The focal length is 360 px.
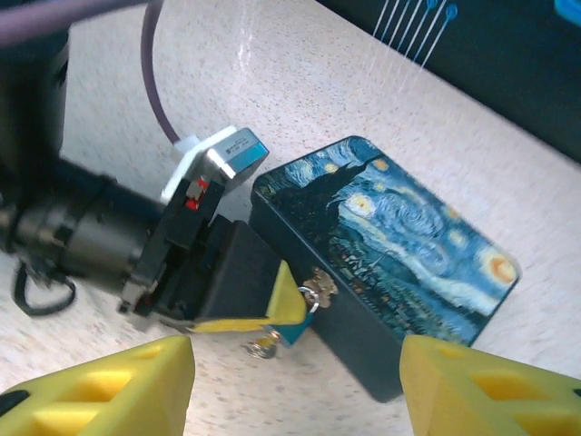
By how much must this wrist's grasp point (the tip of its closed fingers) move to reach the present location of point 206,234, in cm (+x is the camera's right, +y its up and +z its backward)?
(-4.9, 2.7, -10.4)

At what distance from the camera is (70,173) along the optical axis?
0.172 metres

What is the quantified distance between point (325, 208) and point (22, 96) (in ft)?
0.598

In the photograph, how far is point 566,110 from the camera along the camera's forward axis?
50.1 centimetres

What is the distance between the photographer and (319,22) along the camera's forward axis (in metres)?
0.622

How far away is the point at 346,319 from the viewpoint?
23.4 centimetres

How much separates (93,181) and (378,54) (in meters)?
0.547

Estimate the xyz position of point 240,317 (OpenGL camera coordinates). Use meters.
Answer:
(-0.027, -0.050, -0.184)

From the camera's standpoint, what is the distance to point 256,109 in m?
0.433

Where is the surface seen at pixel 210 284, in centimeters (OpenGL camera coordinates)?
(-4.3, -3.3, -18.6)

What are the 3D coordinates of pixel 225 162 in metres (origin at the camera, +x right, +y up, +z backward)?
(-0.040, 0.036, -0.213)

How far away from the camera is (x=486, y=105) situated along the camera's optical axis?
1.872 feet

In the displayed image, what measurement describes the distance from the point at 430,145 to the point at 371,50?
237 millimetres

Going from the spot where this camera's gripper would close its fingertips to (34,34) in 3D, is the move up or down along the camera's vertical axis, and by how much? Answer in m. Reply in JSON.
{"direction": "up", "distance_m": 0.092}

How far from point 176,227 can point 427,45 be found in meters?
0.594

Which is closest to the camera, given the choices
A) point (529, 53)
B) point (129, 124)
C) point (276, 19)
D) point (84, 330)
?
point (84, 330)

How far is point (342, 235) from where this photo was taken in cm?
24.4

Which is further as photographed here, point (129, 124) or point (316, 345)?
point (129, 124)

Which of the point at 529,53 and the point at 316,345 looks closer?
the point at 316,345

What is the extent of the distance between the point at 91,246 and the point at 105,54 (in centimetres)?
37.6

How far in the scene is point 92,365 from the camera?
7.4cm

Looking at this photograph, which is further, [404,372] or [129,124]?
[129,124]

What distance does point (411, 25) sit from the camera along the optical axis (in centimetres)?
59.6

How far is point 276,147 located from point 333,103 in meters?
0.130

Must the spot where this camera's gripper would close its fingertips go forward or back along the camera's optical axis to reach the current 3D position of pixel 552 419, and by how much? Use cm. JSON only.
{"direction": "back", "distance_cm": 3.4}

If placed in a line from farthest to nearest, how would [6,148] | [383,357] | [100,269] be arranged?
[383,357] → [100,269] → [6,148]

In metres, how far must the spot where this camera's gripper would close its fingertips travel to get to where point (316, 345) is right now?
0.189
